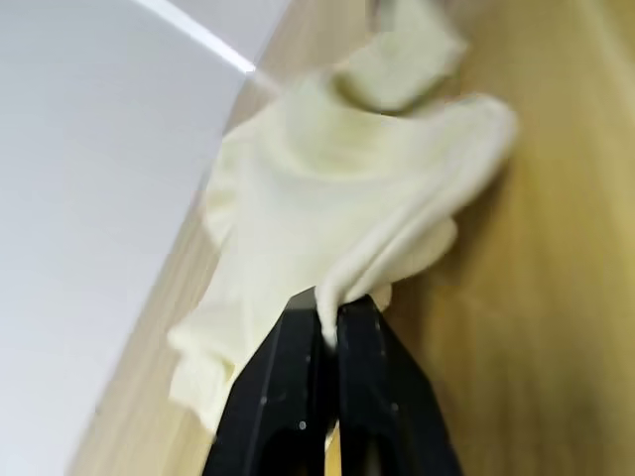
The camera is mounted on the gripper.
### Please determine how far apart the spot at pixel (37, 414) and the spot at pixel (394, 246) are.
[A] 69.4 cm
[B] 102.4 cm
A

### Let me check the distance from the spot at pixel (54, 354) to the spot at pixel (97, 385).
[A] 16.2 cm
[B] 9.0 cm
B

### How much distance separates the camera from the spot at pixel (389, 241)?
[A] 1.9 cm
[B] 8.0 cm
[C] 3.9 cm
B

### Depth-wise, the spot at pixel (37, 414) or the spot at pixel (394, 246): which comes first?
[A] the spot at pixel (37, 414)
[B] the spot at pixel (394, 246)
B

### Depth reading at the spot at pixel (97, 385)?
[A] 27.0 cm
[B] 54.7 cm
B

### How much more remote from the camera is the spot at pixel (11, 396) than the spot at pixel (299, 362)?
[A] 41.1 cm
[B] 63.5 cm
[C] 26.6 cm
A

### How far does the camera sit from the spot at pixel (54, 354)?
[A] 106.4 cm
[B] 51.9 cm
B

